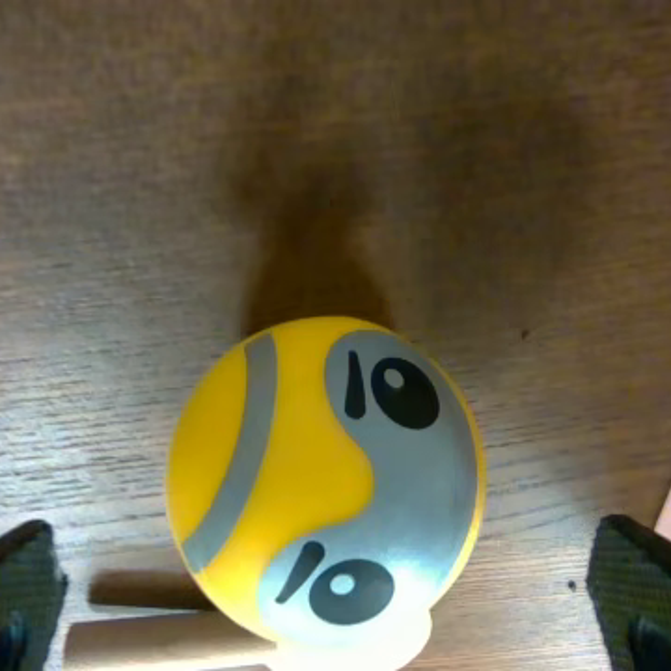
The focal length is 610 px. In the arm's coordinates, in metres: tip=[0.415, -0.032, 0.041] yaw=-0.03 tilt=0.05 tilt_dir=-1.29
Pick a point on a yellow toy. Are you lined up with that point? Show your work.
Yellow toy: at (323, 491)
Spot straight below the gripper: (325, 551)
Offset right in the image ≈ 0.000 m
Offset up in the image ≈ 0.014 m
Image right, in the arm's axes = (cos(yaw), sin(yaw)) = (cos(-0.03), sin(-0.03)) = (1.000, -0.030)
Image up, in the arm's axes = (-sin(yaw), cos(yaw)) = (0.030, 1.000)
Move = offset right × image right + offset up × image up = 0.000 × (1.000, -0.030) + 0.014 × (0.030, 1.000) = (0.000, 0.014) m
Target = tip + move = (0.415, -0.032) + (0.000, 0.014) = (0.415, -0.018) m
Length of the move = √(0.000² + 0.014²) = 0.014 m
Lined up (within 0.02 m)? 0.014 < 0.02, so yes
